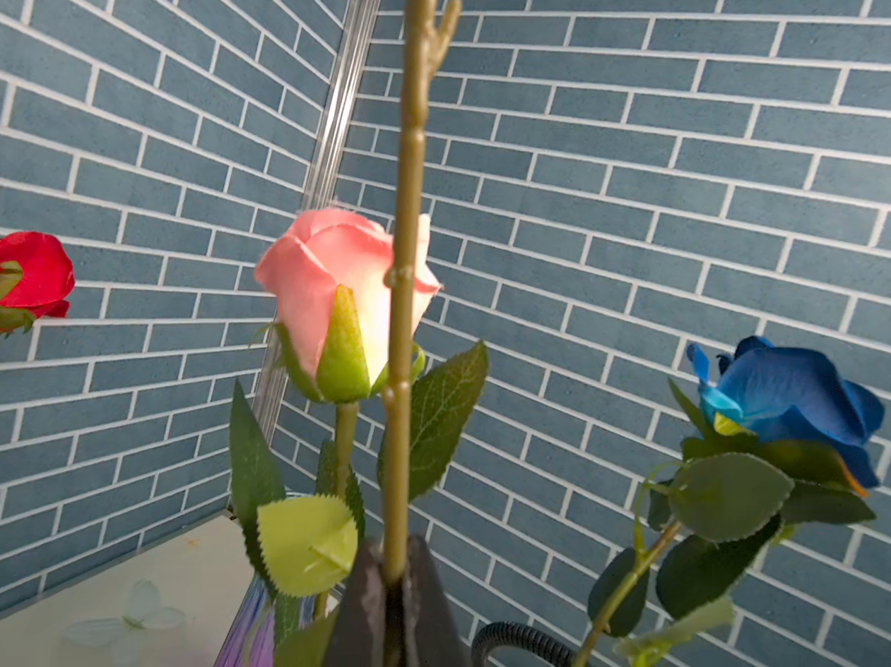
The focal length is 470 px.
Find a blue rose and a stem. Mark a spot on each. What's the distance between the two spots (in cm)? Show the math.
Blue rose: at (781, 392), depth ≈ 19.8 cm
Stem: at (673, 527), depth ≈ 18.9 cm
Difference across the image ≈ 7.0 cm
Depth difference = 19.8 - 18.9 = 0.9 cm
Straight-line distance = √(difference across the image² + depth difference²) = √(7.0² + 0.9²) = 7.1 cm
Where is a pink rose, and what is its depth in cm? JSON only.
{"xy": [333, 248], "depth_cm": 14.7}
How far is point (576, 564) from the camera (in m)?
0.577
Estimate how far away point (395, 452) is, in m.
0.089
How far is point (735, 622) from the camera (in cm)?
50.4
